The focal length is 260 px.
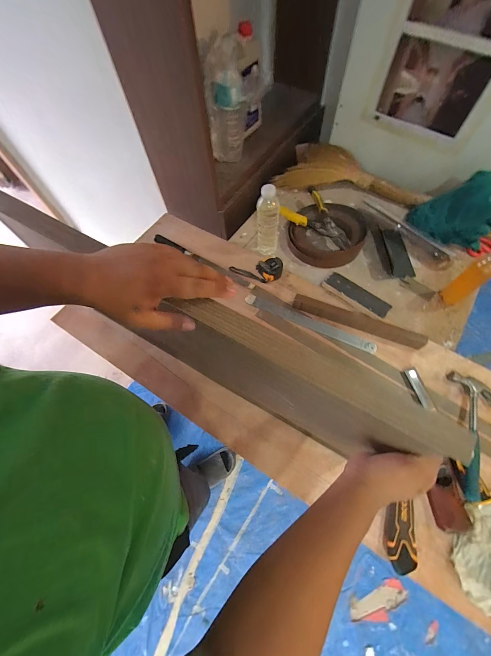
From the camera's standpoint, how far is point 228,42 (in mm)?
684

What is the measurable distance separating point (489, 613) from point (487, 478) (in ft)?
0.69

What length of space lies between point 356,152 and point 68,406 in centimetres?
118.3

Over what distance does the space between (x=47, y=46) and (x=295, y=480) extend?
1.20m

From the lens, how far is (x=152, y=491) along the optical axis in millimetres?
286

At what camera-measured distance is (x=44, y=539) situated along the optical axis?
0.505ft

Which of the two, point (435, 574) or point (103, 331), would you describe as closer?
point (435, 574)

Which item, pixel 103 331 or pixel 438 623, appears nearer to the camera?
pixel 103 331

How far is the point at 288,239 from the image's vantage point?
79.4 centimetres

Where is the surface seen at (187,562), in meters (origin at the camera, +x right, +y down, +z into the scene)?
(-0.237, 0.965, 1.004)

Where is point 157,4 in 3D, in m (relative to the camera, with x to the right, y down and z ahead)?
(-0.147, -0.537, 0.475)

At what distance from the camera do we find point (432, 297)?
66.6cm

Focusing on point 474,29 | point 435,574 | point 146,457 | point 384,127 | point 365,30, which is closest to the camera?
point 146,457

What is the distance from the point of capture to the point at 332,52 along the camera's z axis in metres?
0.95

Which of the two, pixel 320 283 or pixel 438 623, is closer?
pixel 320 283

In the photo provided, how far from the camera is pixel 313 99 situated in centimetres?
110.2

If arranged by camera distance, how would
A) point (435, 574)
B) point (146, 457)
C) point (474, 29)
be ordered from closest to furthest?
1. point (146, 457)
2. point (435, 574)
3. point (474, 29)

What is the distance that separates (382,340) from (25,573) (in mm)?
660

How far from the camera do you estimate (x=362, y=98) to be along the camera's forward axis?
845 millimetres

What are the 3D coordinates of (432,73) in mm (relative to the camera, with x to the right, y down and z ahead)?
(478, -644, 688)

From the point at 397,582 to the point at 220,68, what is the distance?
6.039 feet

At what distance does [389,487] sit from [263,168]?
0.96 metres

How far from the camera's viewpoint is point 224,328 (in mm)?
288
